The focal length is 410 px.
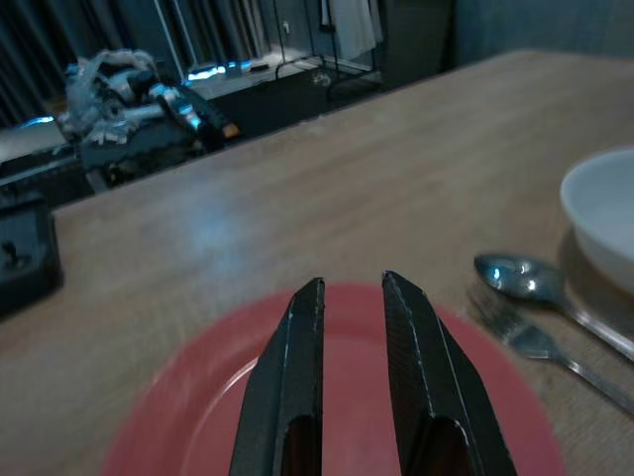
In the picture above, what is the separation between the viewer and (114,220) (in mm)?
462

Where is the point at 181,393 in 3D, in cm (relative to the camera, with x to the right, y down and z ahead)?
(-7.7, 8.8, 22.8)

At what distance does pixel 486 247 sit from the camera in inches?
12.35

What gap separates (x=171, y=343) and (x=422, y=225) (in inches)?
8.73

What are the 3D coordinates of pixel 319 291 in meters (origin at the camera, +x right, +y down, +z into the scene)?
(0.000, 0.013, 0.097)

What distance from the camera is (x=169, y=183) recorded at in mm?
521

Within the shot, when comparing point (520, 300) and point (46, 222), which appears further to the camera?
point (46, 222)

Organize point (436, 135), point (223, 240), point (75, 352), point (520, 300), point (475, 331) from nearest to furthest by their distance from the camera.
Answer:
point (475, 331) → point (520, 300) → point (75, 352) → point (223, 240) → point (436, 135)

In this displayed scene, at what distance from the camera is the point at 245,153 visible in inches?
22.21

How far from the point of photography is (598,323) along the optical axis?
24.0 cm

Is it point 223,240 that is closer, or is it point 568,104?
point 223,240

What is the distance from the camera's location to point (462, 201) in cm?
37.4

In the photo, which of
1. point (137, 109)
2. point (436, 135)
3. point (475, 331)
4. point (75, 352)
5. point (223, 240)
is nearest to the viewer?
point (475, 331)

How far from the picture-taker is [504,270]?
0.282 meters

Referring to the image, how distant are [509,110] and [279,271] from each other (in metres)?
0.393

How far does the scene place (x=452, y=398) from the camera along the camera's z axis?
2.64 inches

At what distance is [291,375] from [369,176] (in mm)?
392

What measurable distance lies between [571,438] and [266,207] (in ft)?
1.047

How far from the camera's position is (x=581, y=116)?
0.479 metres

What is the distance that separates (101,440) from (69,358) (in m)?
0.087

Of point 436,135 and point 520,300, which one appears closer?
point 520,300

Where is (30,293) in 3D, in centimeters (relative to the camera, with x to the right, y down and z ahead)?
(-25.0, 4.9, 35.2)

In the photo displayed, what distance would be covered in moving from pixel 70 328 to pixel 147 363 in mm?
92
